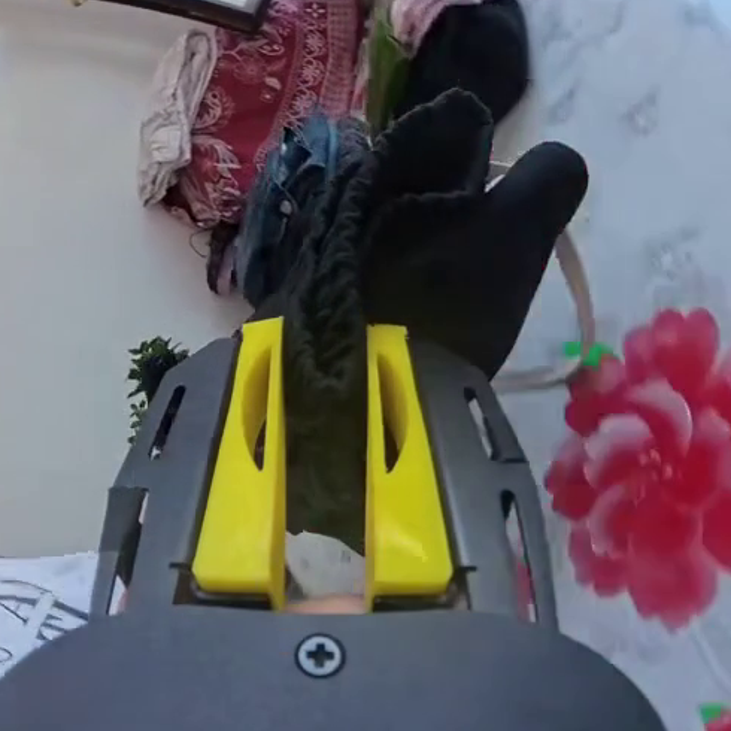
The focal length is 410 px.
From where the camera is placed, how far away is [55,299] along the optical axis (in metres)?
1.393

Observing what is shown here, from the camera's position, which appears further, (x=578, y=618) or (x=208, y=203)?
(x=208, y=203)

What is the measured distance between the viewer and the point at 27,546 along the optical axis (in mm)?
1299

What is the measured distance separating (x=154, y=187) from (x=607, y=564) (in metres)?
1.754

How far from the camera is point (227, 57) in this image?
1.250 m

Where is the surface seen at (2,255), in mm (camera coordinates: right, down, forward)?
(-1528, -444, 1285)

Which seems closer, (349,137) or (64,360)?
(349,137)

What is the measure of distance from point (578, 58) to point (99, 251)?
1.762m

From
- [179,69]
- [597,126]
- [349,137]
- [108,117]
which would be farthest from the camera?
[108,117]

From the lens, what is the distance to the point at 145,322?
1.556m

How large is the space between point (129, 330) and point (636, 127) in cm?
173.4

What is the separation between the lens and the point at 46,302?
1.377m

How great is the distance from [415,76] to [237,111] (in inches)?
43.11

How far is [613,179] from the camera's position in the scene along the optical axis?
0.340 meters

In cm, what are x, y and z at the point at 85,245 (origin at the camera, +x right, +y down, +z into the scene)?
(-117.0, -49.7, 144.5)

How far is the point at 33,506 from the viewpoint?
1326mm

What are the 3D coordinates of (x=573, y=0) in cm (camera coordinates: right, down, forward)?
(30.1, -46.6, 38.8)

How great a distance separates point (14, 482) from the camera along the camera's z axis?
50.98 inches

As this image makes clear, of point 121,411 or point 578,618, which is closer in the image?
point 578,618

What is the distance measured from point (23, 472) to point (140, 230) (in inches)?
45.61

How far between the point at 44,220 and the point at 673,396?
203.0cm

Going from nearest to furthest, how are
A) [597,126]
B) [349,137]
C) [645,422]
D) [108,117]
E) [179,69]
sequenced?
[645,422] → [597,126] → [349,137] → [179,69] → [108,117]

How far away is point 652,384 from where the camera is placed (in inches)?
11.06
